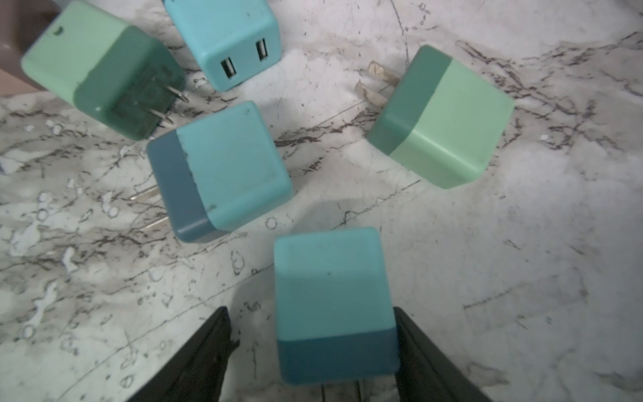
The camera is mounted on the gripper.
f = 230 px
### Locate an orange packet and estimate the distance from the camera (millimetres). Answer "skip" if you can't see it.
skip

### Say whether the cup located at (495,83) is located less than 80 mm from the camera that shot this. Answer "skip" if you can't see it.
skip

### What is the distance between the camera and the teal plug located at (334,296)? Answer "skip" if you can't see it.
Approximately 77 mm.

### Depth-wise, the tabletop located at (521,278) or the point at (419,26): which comes first? Answer "skip" if you can't see it.
The tabletop located at (521,278), by the look of it.

